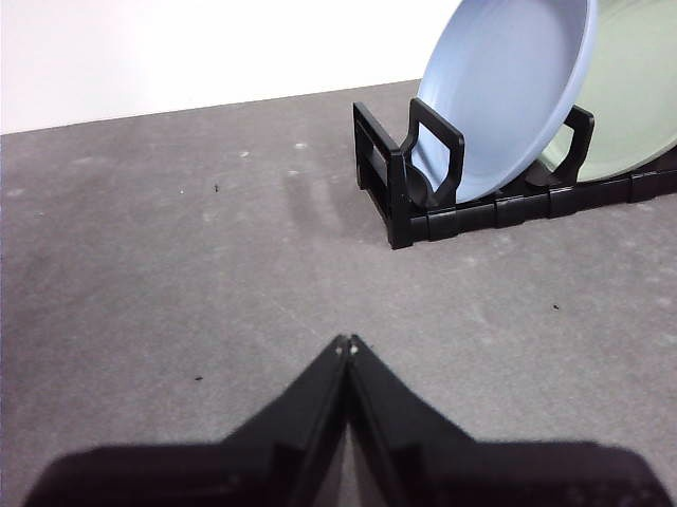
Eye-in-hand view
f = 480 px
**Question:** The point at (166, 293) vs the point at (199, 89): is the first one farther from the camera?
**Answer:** No

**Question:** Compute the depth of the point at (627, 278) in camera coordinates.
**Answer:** 315 millimetres

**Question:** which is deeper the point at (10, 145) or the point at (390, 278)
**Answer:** The point at (10, 145)

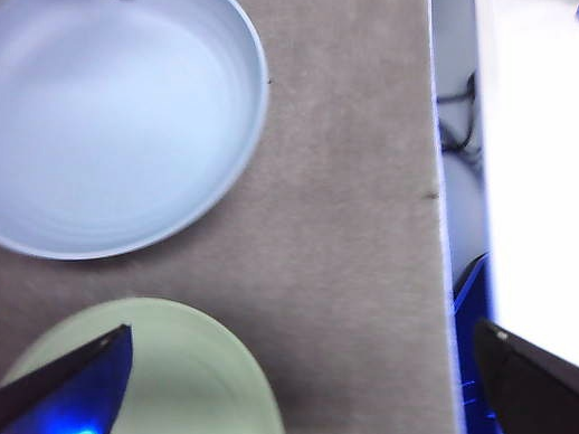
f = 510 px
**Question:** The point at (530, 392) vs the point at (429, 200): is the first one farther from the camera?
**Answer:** No

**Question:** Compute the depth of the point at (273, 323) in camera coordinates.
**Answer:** 334 millimetres

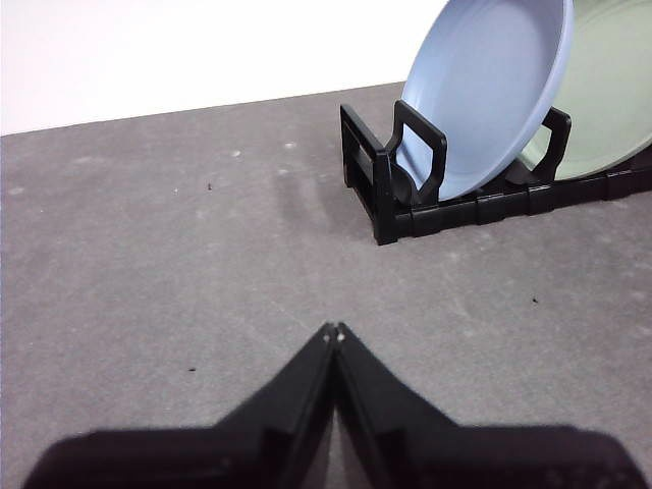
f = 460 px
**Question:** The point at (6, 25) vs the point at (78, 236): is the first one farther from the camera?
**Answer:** Yes

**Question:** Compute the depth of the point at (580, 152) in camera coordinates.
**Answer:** 384 millimetres

